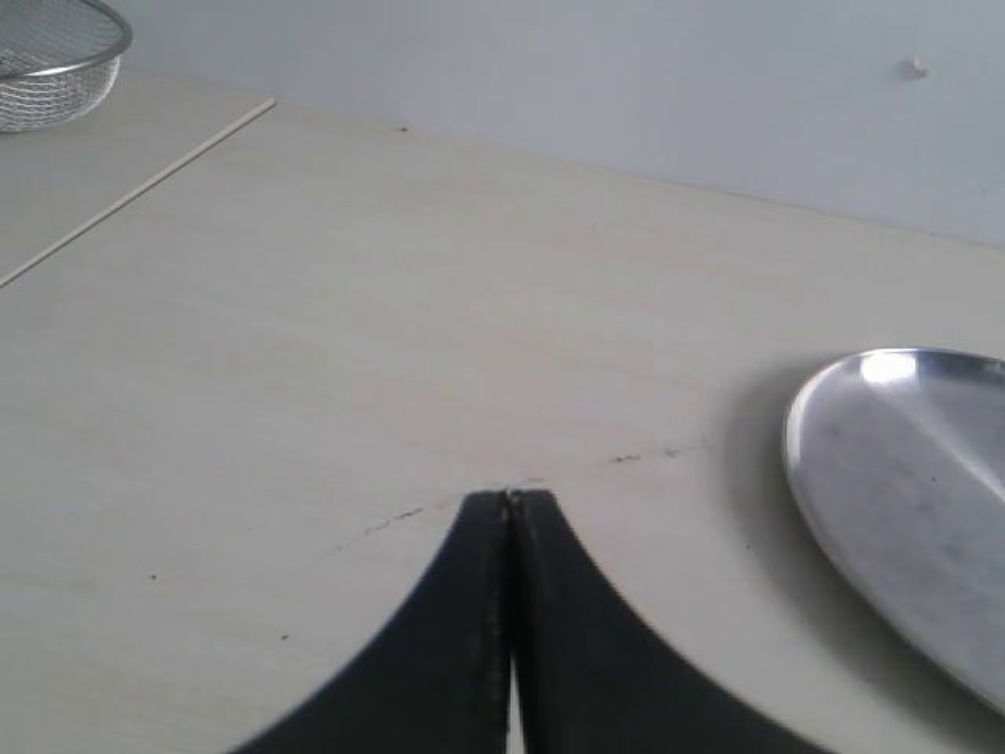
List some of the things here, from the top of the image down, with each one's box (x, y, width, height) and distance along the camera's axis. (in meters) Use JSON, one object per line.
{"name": "metal mesh strainer", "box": [0, 0, 132, 132], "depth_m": 0.656}
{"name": "silver metal tray", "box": [784, 349, 221, 363], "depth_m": 0.399}

